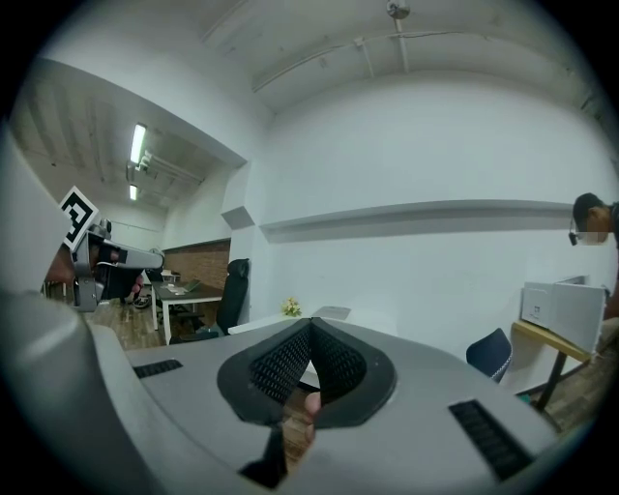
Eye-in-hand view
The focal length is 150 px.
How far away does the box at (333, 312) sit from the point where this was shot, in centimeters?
Around 83 cm
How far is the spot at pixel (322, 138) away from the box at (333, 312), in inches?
Around 53 in
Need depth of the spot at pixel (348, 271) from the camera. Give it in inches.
Around 39 in
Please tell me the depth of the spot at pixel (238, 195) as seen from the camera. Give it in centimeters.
Around 124 cm
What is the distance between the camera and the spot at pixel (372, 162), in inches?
Around 34 in
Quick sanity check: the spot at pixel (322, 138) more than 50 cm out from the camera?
Yes
